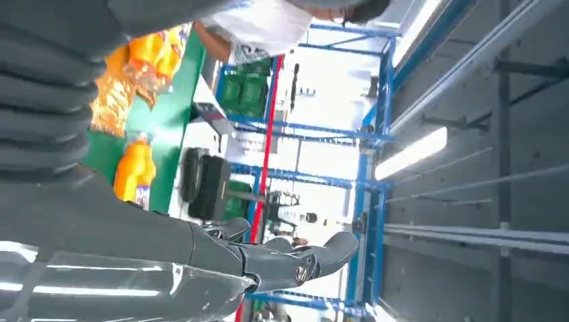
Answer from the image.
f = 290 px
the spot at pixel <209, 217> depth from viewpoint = 1.045 m.
